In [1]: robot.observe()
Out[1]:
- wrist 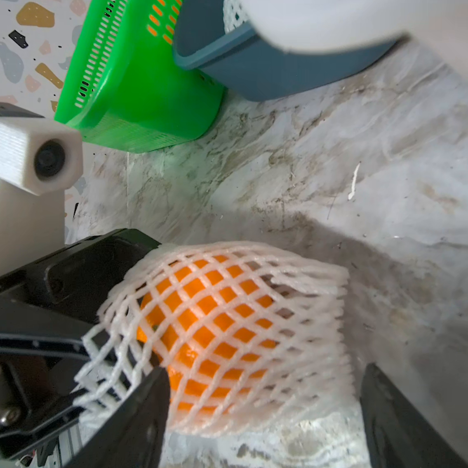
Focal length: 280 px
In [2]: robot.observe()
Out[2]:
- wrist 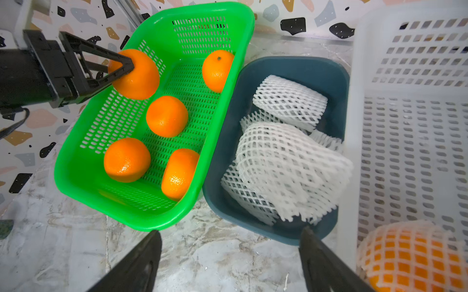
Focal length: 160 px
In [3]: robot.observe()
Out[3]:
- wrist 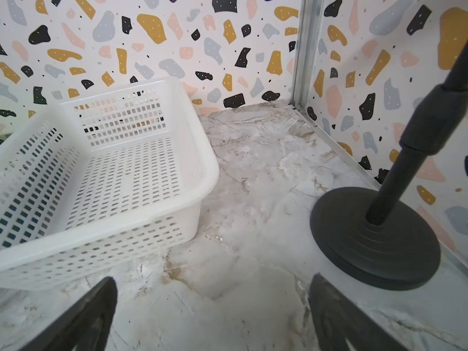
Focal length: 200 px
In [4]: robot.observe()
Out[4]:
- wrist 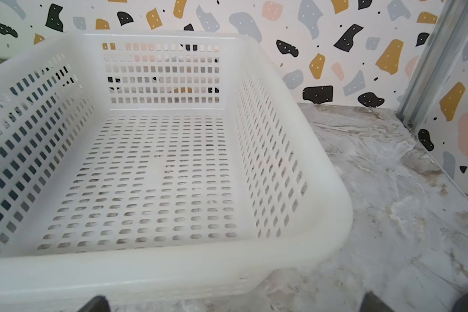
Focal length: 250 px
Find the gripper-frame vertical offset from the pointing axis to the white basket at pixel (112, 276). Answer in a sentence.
The vertical component of the white basket at pixel (112, 276)'s offset from the gripper axis, in the wrist image, is 0.5cm up.
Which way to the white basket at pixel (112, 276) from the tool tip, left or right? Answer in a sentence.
The side of the gripper that the white basket at pixel (112, 276) is on is the left.
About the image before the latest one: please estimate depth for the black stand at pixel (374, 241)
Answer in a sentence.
The black stand at pixel (374, 241) appears at a camera distance of 20.0cm.
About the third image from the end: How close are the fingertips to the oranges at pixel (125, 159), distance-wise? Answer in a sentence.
The oranges at pixel (125, 159) is located 25.5cm from the end effector's fingertips.
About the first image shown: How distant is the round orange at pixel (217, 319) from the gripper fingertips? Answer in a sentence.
The Euclidean distance from the gripper fingertips to the round orange at pixel (217, 319) is 2.7cm.
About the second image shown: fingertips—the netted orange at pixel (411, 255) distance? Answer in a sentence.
The netted orange at pixel (411, 255) is located 16.5cm from the end effector's fingertips.
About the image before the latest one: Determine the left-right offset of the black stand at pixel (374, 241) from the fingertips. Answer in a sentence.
Laterally, the black stand at pixel (374, 241) lies away from the gripper tips by 16.3cm right.
